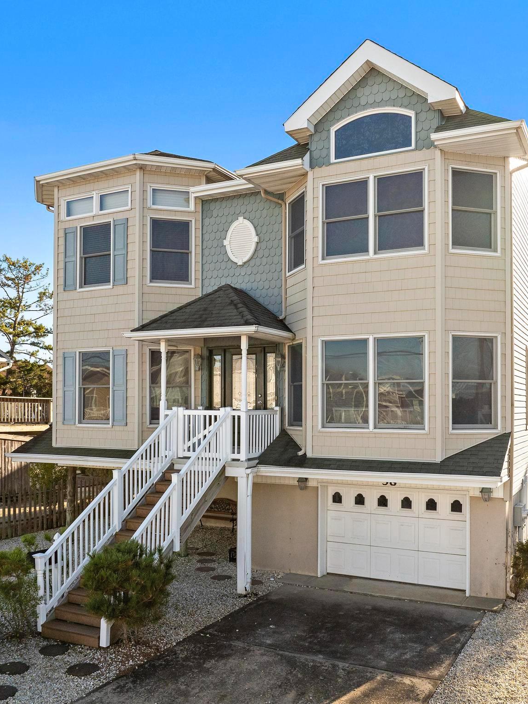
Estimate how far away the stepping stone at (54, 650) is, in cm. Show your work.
Endpoints: (39, 652), (69, 647)
Actual size ≈ 41.0 cm
Apparent size = √((69 − 39)² + (652 − 647)²) = 30 px
Focal length ≈ 590 px
Depth = focal length × actual size / apparent size = 590 × 41.0 / 30 = 806.3 cm
